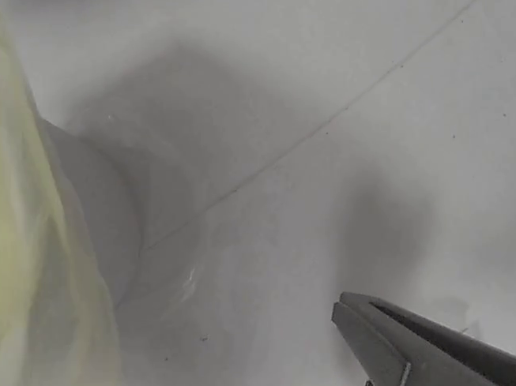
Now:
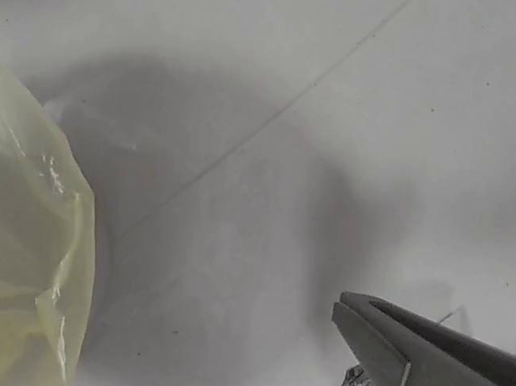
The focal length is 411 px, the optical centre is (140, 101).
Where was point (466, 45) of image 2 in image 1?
[485, 78]
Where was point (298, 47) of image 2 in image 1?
[330, 73]
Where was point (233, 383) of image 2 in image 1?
out of view
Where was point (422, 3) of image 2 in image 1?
[445, 37]
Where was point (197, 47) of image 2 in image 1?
[236, 68]
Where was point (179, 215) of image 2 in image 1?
[213, 226]
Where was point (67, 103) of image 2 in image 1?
[107, 113]
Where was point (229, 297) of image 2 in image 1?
[257, 307]
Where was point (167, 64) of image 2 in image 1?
[207, 82]
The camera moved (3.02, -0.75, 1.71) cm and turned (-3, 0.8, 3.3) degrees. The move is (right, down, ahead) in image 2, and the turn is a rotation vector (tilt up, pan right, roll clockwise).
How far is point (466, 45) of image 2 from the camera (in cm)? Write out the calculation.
Match in image 1: (485, 78)
Lens distortion: too large to triangulate
Estimated depth ≈ 28.2 cm
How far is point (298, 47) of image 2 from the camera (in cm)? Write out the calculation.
Match in image 1: (330, 73)
Lens distortion: too large to triangulate
Estimated depth ≈ 32.0 cm
